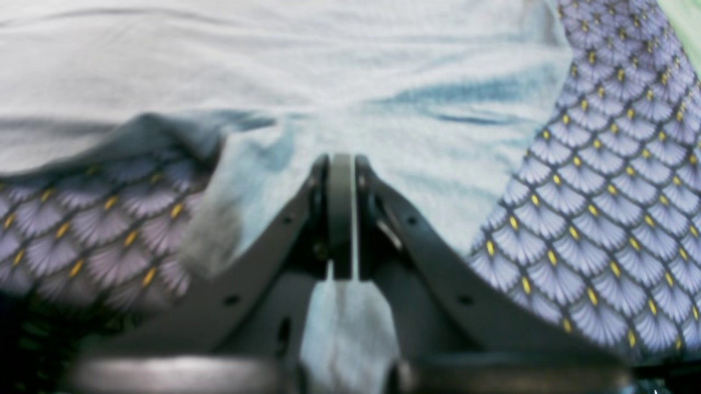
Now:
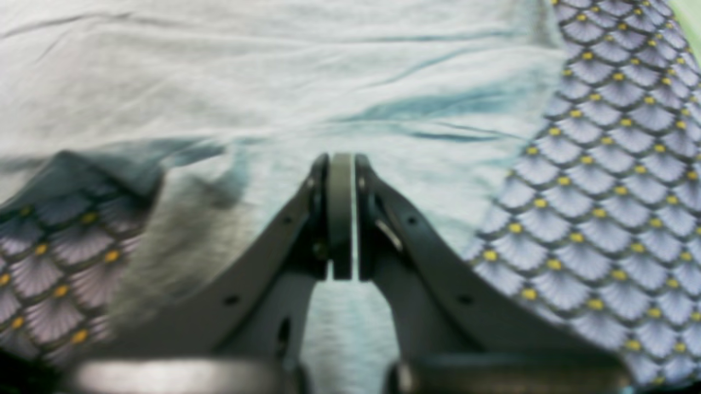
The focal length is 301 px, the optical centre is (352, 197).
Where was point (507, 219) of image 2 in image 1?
[526, 190]
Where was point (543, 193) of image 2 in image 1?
[558, 171]
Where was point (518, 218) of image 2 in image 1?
[535, 190]
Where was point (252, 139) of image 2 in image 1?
[298, 115]
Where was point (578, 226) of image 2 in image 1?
[591, 199]
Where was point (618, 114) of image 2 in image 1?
[621, 105]
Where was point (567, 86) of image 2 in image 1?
[573, 81]
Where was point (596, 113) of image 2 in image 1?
[601, 104]
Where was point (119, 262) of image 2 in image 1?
[183, 214]
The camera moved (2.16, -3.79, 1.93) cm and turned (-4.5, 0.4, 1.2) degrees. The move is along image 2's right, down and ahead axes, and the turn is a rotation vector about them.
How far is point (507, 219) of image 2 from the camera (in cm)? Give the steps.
Match in image 1: (526, 190)
Lens distortion: small
Corrected for the turn = (526, 190) rotated by (4.5, -0.4, -1.2) degrees = (524, 163)
Shift in y = 163 − 219 = -56 px
Pixels from centre = 163 − 197 = -34 px
Depth = (focal length × move down − pixels from centre × move ahead) / shift = (301 × (-3.79) − (-34) × 1.93) / (-56) = (-1140.79 − (-65.62)) / (-56) = -1075.17 / (-56) = 19.2 cm
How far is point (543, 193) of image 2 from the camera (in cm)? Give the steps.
Match in image 1: (558, 171)
Lens distortion: small
Corrected for the turn = (558, 171) rotated by (4.5, -0.4, -1.2) degrees = (556, 143)
Shift in y = 143 − 193 = -50 px
Pixels from centre = 143 − 197 = -54 px
Depth = (focal length × move down − pixels from centre × move ahead) / shift = (301 × (-3.79) − (-54) × 1.93) / (-50) = (-1140.79 − (-104.22)) / (-50) = -1036.57 / (-50) = 20.7 cm
